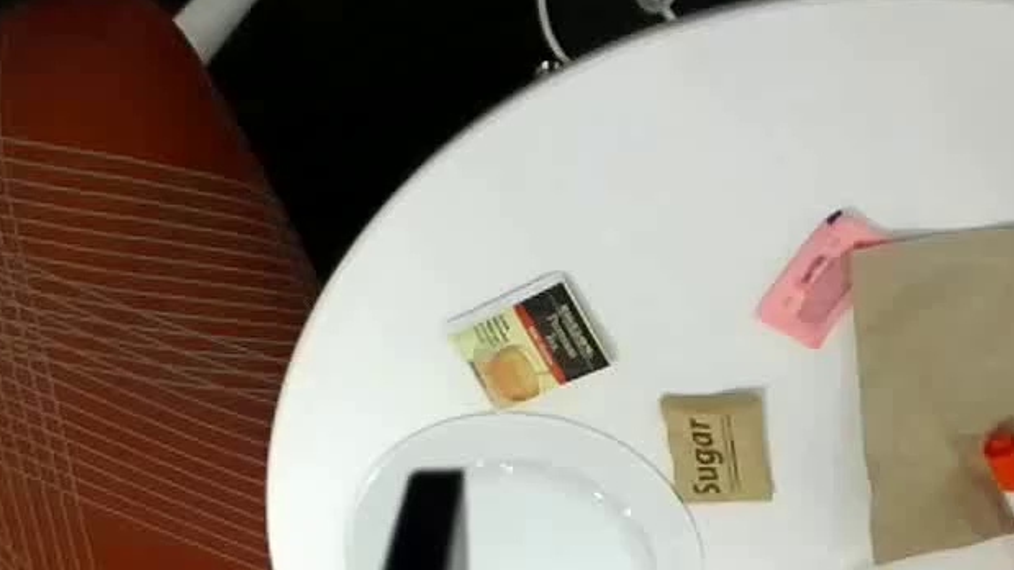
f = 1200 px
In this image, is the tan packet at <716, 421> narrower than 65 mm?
yes
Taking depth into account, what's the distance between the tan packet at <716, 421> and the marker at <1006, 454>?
roughly 133 mm
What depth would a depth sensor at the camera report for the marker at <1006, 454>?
roughly 552 mm
